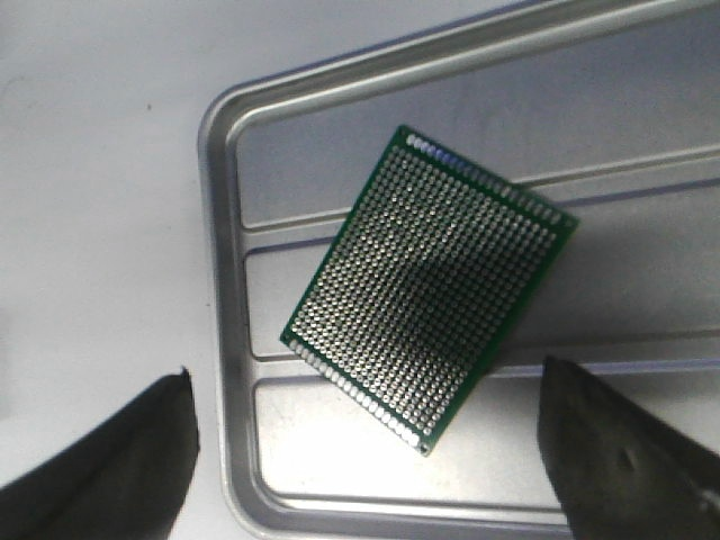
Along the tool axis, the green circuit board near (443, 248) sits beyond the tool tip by 2.3 in.
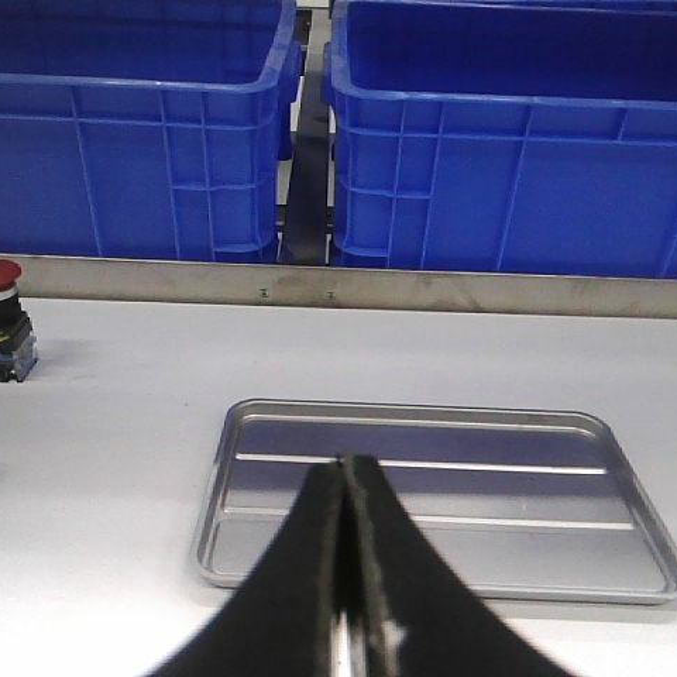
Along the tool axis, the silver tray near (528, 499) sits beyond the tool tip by 9.0 in.
